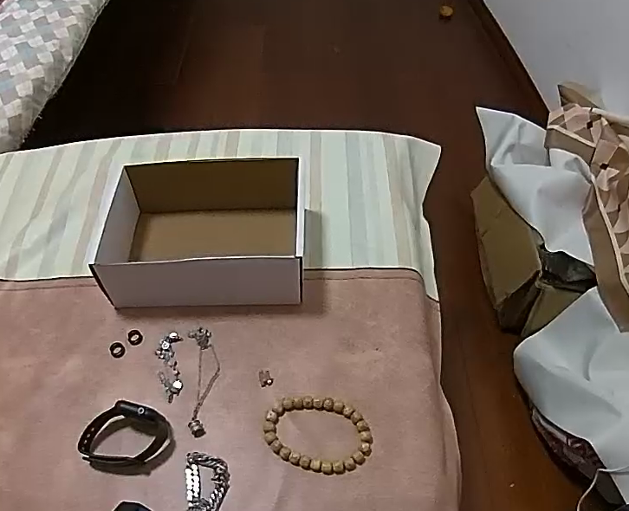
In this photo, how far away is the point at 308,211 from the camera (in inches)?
21.71

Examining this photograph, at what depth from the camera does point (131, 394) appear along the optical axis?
43.0 cm

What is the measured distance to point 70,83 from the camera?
4.894ft

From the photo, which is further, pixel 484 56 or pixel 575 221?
pixel 484 56

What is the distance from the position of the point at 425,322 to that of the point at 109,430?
29.4 centimetres

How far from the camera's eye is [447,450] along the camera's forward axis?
0.416 metres

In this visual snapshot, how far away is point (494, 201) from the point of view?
976mm

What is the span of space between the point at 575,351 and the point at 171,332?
637 mm

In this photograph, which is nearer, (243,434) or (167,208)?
(243,434)

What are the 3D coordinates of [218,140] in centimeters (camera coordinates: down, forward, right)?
(-13.8, 62.1, -11.5)

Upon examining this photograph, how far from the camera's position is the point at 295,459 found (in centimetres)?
39.3

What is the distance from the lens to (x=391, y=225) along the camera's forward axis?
54.2 centimetres

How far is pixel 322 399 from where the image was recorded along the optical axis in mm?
426

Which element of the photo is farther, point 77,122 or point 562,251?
point 77,122

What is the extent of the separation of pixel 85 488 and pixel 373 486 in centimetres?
23.7

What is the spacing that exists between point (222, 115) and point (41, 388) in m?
1.052

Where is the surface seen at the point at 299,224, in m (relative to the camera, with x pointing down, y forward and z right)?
(-0.026, 0.446, -0.013)

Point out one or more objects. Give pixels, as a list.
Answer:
- bead bracelet (318, 436)
